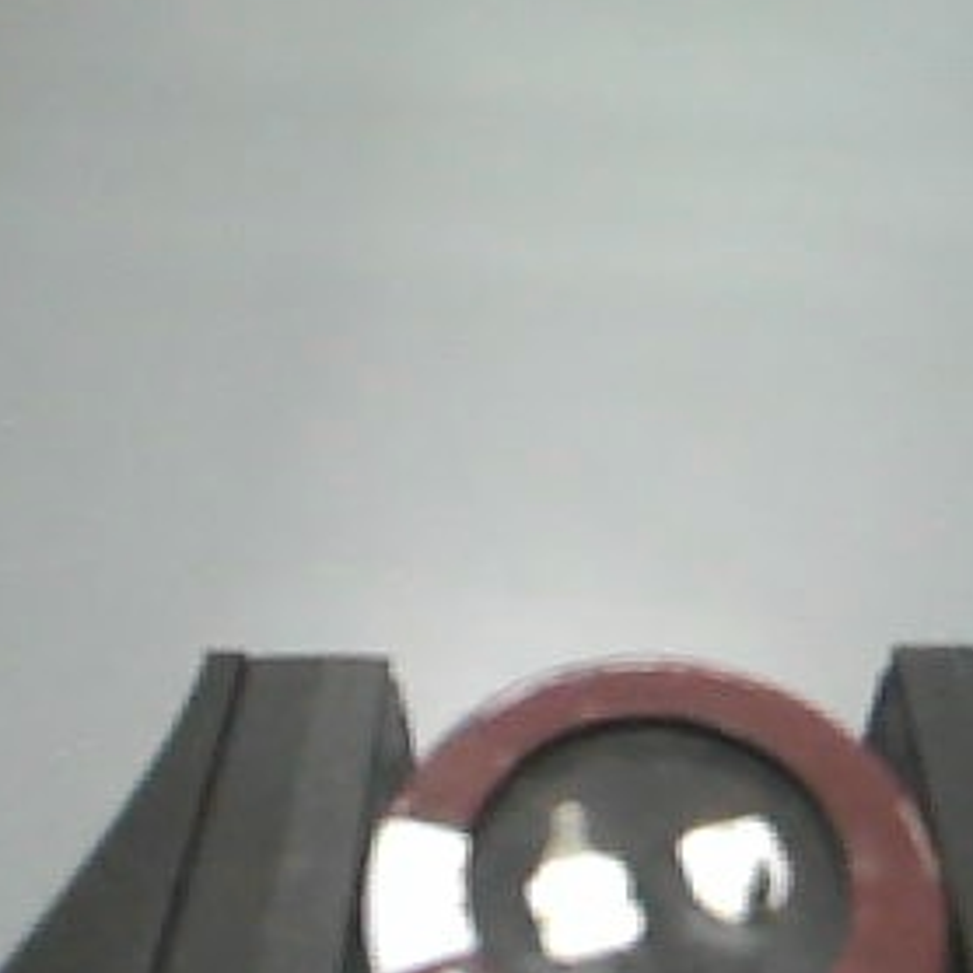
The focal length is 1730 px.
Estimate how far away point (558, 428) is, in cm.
163.3
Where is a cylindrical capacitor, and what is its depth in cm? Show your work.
Location: (656, 922)
Edge pixels: (369, 932), (943, 932)
Size in the image = 943 - 369 = 574 px
Real size ≈ 3.2 cm
Depth = focal length × real size / size in the image = 1730 × 3.2 / 574 = 9.6 cm
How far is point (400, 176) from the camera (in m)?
1.929
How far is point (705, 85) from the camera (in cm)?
213.0
